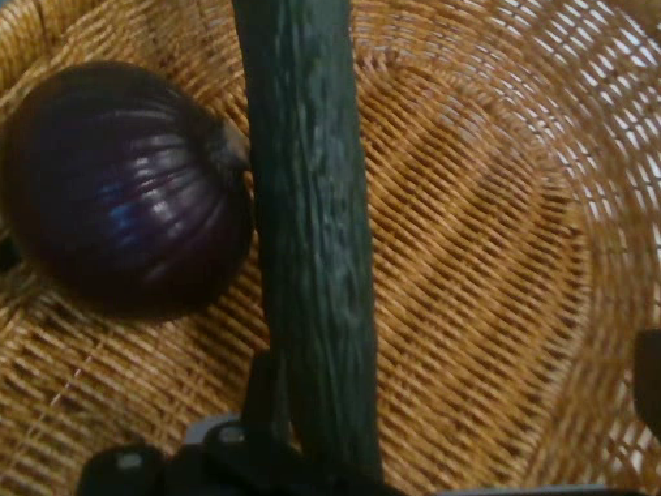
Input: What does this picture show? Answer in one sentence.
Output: A red onion and a long green cucumber lie in a woven wicker basket, with parts of a black gripper at the edge of the view.
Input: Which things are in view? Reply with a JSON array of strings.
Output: ["red onion", "cucumber", "wicker basket", "black gripper"]
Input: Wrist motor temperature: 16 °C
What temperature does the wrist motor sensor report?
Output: 16 °C
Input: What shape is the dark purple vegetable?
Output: Round, roughly spherical
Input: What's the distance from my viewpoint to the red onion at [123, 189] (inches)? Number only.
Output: 8.6
